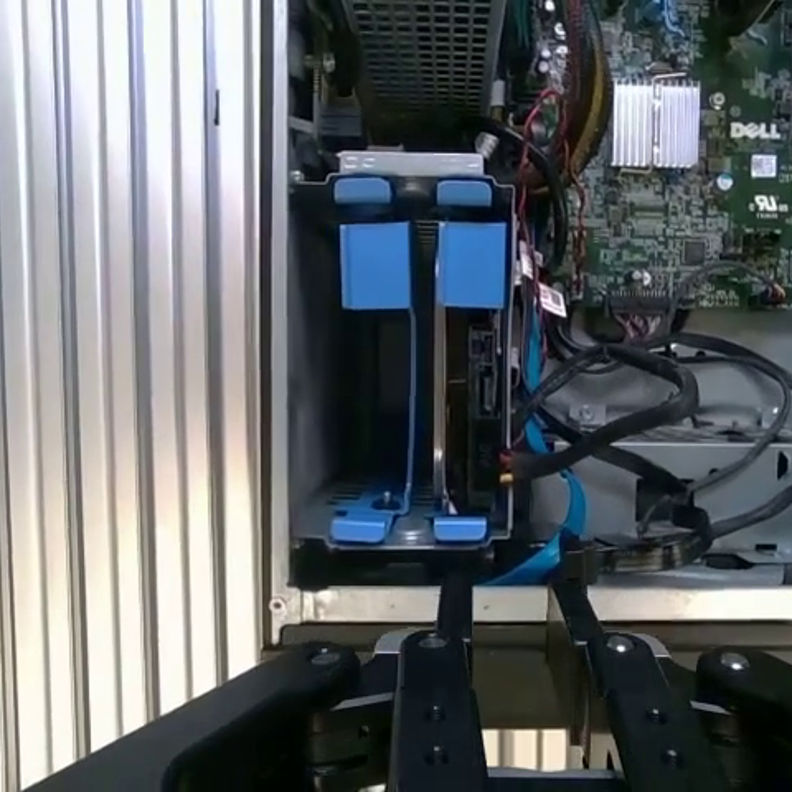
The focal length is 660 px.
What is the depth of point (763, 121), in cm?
33.8
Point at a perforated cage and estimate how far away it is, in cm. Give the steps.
Location: (429, 53)
Edge pixels: (363, 57), (495, 57)
Span in pixels = 495 − 363 = 132 px
Actual span ≈ 4.9 cm
Depth = focal length × actual span / span in pixels = 660 × 4.9 / 132 = 24.5 cm
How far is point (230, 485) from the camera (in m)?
0.356
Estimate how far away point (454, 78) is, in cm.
25.9
